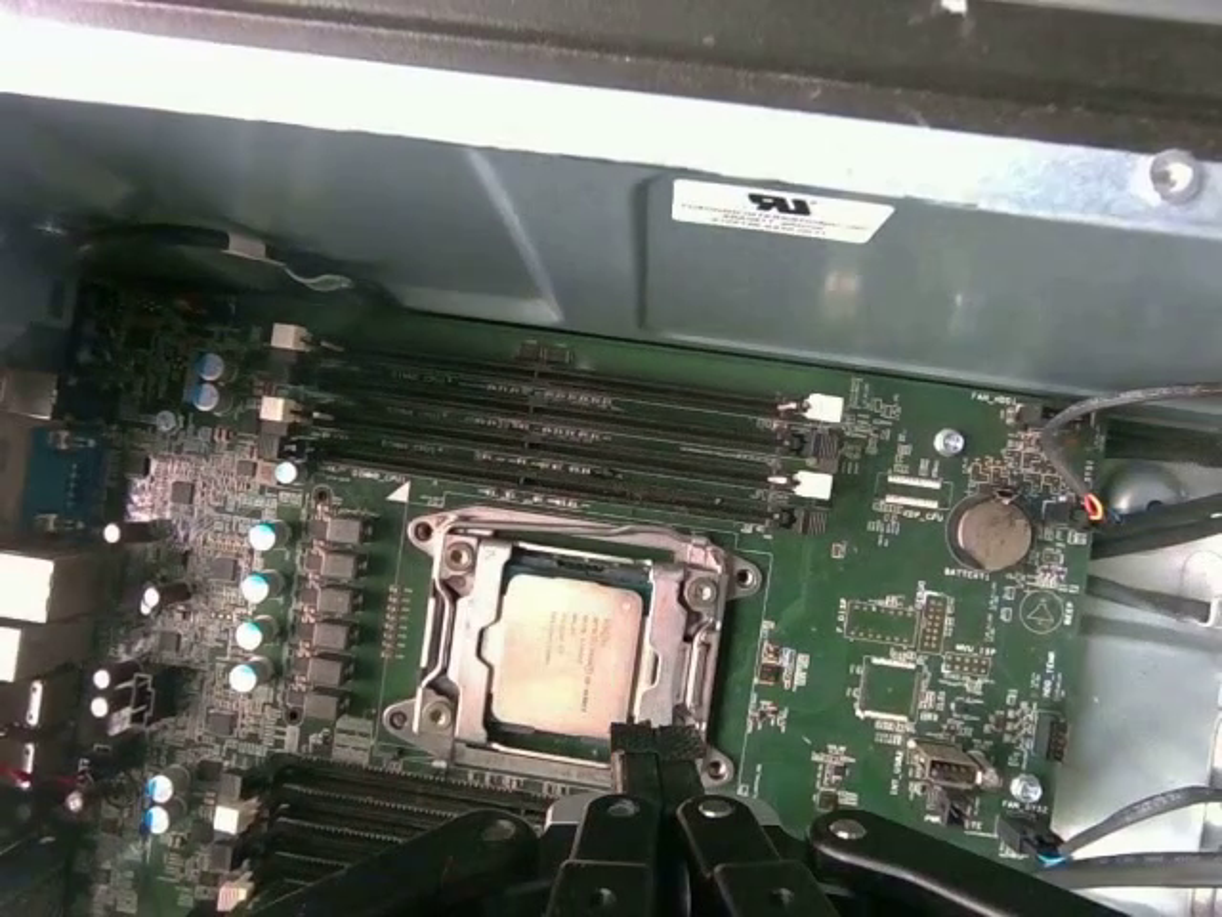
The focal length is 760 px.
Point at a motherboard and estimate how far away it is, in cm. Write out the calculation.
Position in the image: (417, 549)
Edge pixels: (102, 600), (1076, 662)
Size in the image = sqrt((1076 - 102)^2 + (662 - 600)^2) = 976 px
Physical size ≈ 28.9 cm
Distance from the camera = focal length * physical size / size in the image = 760 * 28.9 / 976 = 22.5 cm
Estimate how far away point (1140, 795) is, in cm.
22.7
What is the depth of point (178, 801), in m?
0.23
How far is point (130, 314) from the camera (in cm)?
22.9
